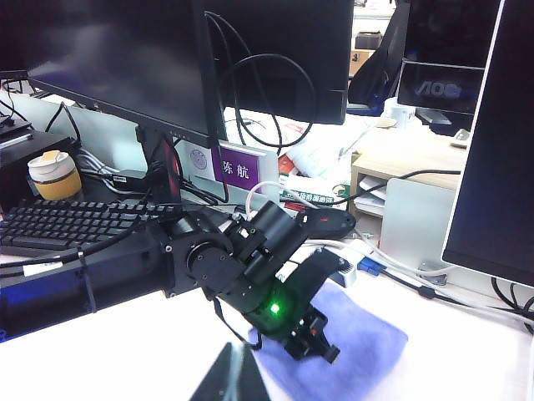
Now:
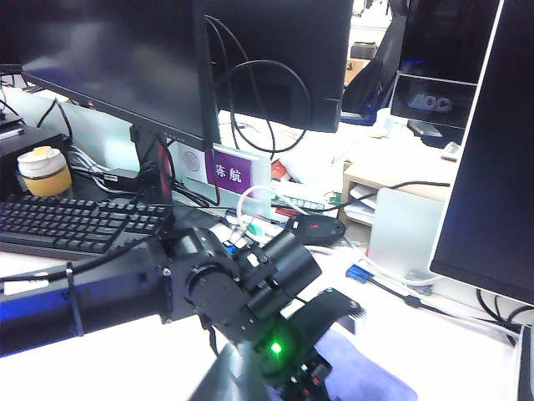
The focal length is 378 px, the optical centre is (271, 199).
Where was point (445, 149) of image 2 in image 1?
[455, 137]
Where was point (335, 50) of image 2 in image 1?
[338, 42]
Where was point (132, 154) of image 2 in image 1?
[139, 154]
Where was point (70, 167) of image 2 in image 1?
[79, 170]
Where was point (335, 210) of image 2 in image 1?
[345, 203]
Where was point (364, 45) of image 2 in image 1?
[368, 35]
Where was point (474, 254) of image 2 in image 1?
[487, 241]
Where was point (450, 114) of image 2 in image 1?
[458, 100]
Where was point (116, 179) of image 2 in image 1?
[125, 180]
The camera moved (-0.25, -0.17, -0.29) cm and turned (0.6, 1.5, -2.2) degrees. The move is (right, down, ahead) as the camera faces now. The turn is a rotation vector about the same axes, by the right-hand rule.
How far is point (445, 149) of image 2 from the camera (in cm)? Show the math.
Match in image 1: (455, 137)
Lens distortion: small
Without the rotation = (455, 137) rotated by (-0.6, -1.5, 2.2) degrees = (445, 149)
Parallax in x = 445 - 445 = 0 px, too small to triangulate
Depth: about 77.4 cm
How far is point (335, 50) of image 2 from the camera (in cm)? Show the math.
Match in image 1: (338, 42)
Lens distortion: small
Without the rotation = (338, 42) rotated by (-0.6, -1.5, 2.2) degrees = (333, 50)
Parallax in x = 333 - 335 = -2 px, too small to triangulate
Depth: about 64.0 cm
